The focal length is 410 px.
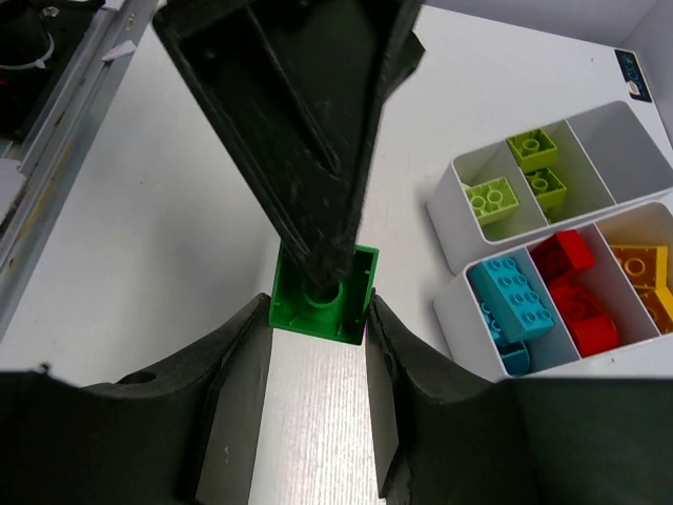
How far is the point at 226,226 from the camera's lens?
1.273 ft

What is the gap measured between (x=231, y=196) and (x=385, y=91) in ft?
1.007

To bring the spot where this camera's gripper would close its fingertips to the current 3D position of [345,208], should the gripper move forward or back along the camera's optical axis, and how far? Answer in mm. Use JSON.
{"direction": "back", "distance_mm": 26}

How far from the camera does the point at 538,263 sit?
0.333 metres

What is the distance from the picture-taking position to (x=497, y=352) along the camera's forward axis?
0.330 metres

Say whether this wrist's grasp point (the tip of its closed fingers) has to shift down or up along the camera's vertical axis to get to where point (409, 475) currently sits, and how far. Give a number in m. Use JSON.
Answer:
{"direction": "down", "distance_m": 0.019}

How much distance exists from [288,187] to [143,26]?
0.503 meters

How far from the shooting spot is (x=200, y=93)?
0.109 m

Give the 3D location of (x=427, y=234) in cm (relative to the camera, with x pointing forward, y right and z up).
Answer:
(42.4, 9.3, 2.5)

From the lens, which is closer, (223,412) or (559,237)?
(223,412)

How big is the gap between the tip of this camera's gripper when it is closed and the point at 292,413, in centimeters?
20.7

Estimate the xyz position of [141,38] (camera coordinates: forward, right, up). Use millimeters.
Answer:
(480, -231, 260)

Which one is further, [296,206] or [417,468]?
[296,206]

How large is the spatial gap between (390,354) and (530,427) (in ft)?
0.193

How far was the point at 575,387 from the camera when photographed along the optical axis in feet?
0.111

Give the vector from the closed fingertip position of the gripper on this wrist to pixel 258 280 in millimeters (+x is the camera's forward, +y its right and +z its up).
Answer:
(221, -64, -3)

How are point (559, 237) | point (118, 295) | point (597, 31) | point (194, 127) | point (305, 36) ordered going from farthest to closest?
1. point (597, 31)
2. point (194, 127)
3. point (118, 295)
4. point (559, 237)
5. point (305, 36)

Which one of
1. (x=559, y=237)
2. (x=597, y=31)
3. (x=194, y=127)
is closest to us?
(x=559, y=237)

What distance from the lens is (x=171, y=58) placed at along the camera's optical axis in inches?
4.16

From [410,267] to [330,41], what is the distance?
11.93 inches

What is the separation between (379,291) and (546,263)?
143mm

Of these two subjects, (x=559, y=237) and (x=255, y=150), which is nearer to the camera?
(x=255, y=150)

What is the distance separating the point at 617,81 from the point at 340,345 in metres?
0.586

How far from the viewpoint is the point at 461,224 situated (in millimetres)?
375

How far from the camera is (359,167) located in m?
0.122

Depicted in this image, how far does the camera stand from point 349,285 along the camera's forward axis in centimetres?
13.8

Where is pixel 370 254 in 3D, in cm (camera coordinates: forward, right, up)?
(13.4, 1.1, 0.1)
